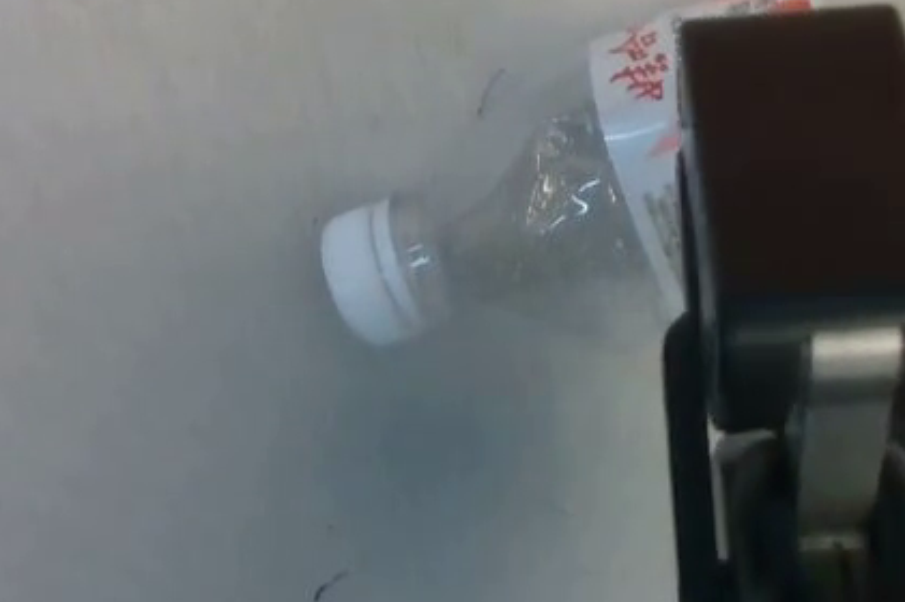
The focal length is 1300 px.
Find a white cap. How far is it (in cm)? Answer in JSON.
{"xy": [366, 274], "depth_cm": 29.2}
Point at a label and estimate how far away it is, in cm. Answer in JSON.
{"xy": [633, 72], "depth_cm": 26.4}
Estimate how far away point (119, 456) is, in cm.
37.5
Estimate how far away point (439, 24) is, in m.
0.299
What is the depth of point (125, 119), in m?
0.312
